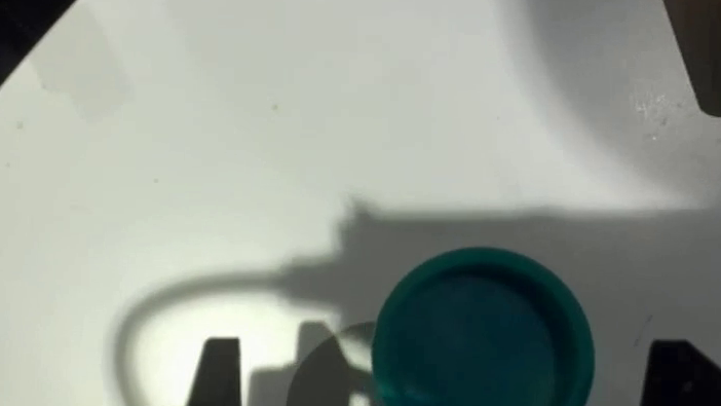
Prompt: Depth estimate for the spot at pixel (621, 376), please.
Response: Looks like 0.229 metres.

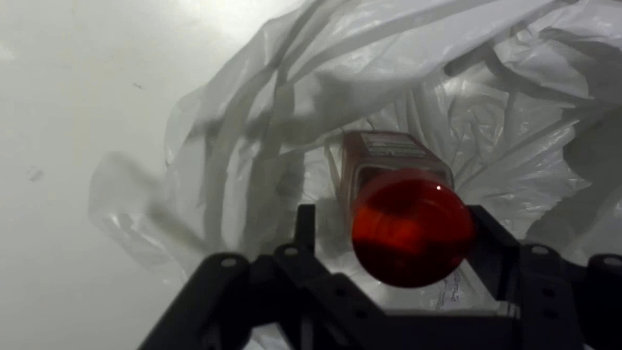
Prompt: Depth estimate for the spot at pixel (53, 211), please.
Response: Looks like 0.261 metres.

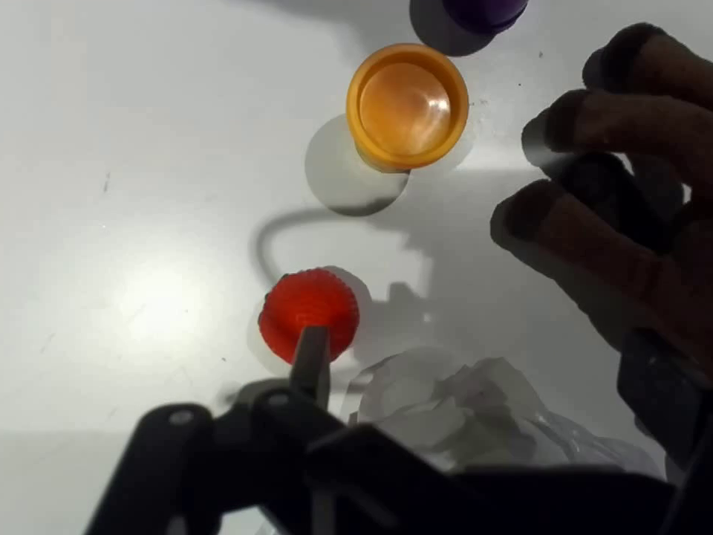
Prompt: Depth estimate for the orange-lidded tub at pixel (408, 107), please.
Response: Looks like 0.228 metres.

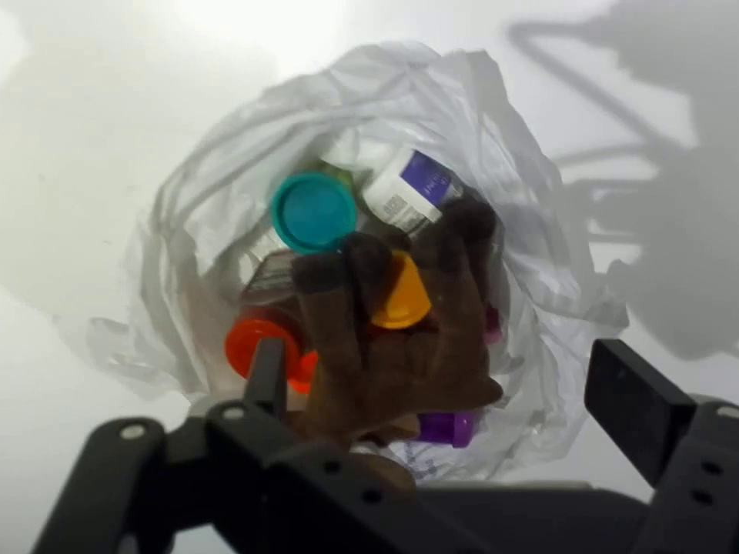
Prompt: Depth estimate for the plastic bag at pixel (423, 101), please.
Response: Looks like 0.293 metres.

